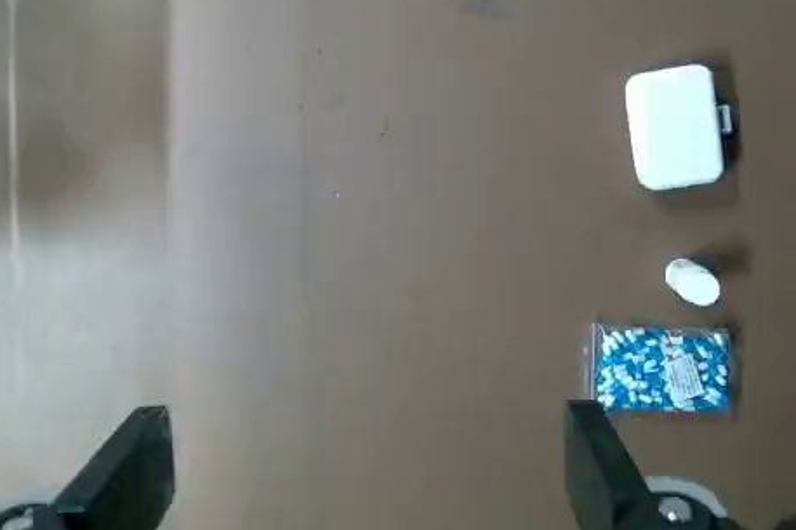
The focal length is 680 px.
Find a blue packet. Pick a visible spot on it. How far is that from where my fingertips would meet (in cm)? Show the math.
Where the fingertips would meet: pixel (373, 409), depth ≈ 15.6 cm
Blue packet: pixel (645, 369), depth ≈ 65.1 cm
Ahead = object depth − fingertip depth = 65.1 − 15.6 = 49.5 cm
Right of the fingertips ≈ 23.7 cm
Down from the fingertips ≈ 13.6 cm
Distance = √(ahead² + right² + down²) = √(49.5² + 23.7² + 13.6²) = 56.5 cm
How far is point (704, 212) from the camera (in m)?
0.644
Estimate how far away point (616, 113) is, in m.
0.641
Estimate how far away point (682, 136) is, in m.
0.607
